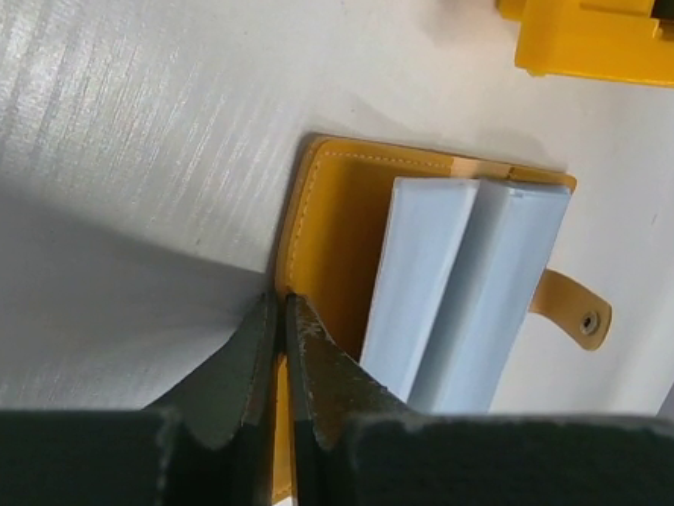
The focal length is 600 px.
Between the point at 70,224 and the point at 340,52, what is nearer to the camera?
the point at 70,224

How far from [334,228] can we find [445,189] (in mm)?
33

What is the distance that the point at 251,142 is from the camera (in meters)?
0.129

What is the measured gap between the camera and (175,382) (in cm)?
14.2

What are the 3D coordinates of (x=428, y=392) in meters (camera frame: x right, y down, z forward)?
(0.029, 0.046, 0.200)

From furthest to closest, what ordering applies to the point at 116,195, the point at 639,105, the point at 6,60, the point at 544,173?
the point at 639,105 > the point at 544,173 > the point at 116,195 > the point at 6,60

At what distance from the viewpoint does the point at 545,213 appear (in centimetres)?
20.9

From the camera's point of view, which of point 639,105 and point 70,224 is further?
point 639,105

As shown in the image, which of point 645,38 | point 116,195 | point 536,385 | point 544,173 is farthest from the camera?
point 536,385

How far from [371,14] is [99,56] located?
68 millimetres

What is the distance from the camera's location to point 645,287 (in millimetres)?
417

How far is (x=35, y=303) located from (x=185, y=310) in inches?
1.38

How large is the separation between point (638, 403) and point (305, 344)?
54.0 cm

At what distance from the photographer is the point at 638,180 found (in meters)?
0.318

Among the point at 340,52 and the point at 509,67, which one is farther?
the point at 509,67

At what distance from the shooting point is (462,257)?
18.8 centimetres

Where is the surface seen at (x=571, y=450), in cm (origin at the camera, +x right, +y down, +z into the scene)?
(1.2, 1.1, 3.3)

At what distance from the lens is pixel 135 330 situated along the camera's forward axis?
0.418 feet

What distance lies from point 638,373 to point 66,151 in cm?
51.3

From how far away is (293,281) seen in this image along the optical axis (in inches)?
5.94

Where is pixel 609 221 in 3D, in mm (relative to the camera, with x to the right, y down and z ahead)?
(136, -16, 311)

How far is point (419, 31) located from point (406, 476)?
142mm

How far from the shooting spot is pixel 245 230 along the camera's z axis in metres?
0.138
